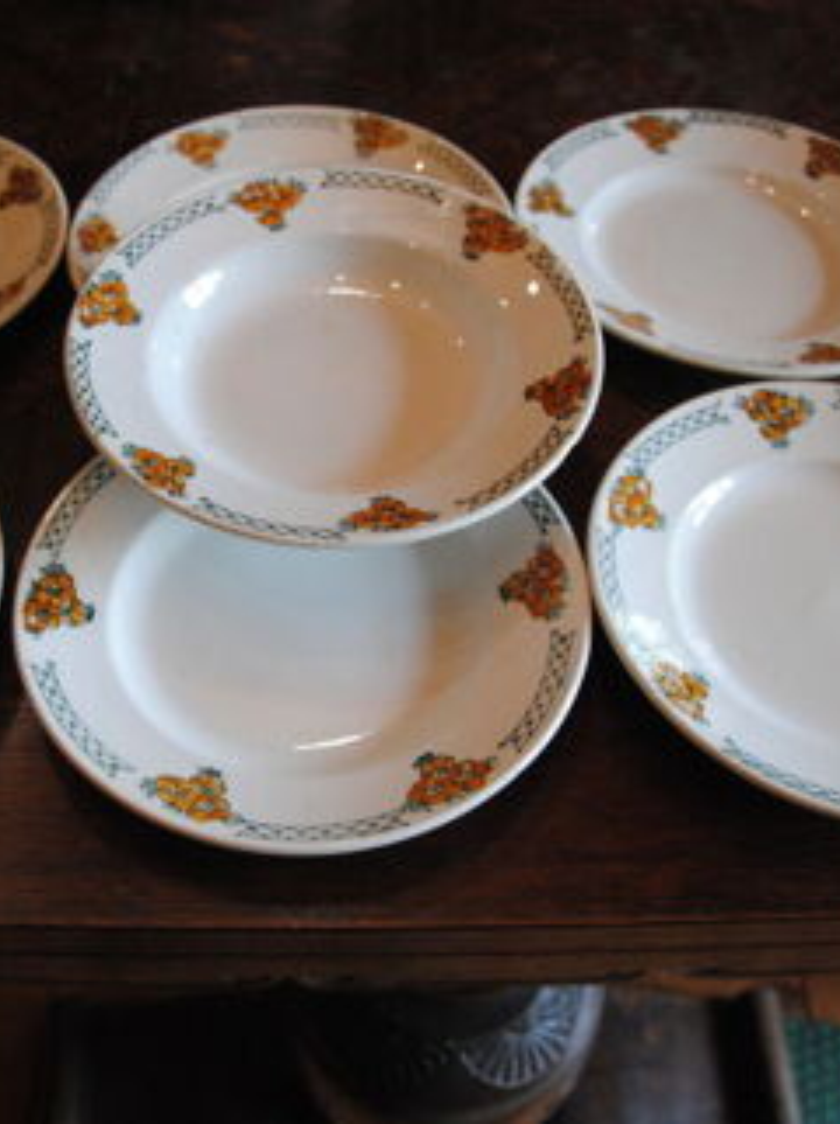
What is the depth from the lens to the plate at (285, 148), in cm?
68.0
